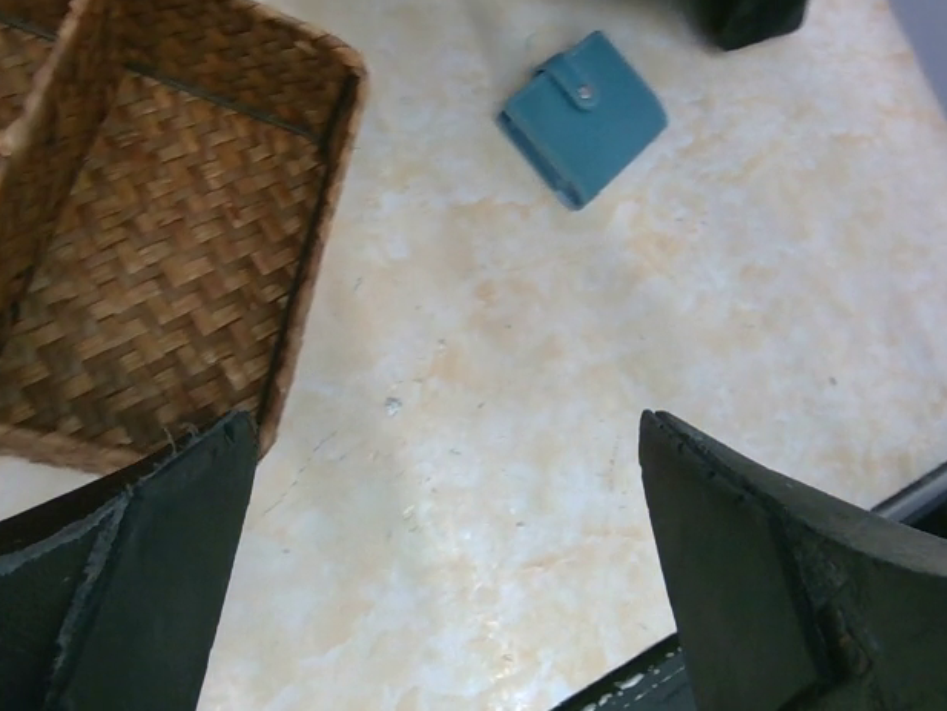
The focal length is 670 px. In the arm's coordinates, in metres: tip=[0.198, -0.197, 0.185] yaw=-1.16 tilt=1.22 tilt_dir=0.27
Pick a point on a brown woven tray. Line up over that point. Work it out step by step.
Brown woven tray: pixel (115, 108)
Where the gripper would land: (311, 499)
Gap right in the image ≈ -0.107 m
Gap up in the image ≈ 0.178 m
Image right, in the arm's axes = (cos(yaw), sin(yaw)) = (cos(-1.16), sin(-1.16)) = (0.399, -0.917)
Image up, in the arm's axes = (-sin(yaw), cos(yaw)) = (0.917, 0.399)
Move = gap right × image right + gap up × image up = -0.107 × (0.399, -0.917) + 0.178 × (0.917, 0.399) = (0.121, 0.169) m
New position = tip + move = (0.198, -0.197) + (0.121, 0.169) = (0.319, -0.028) m
Length of the move = √(0.121² + 0.169²) = 0.208 m
Lined up before moving (within 0.02 m)? 0.208 ≥ 0.02, so no
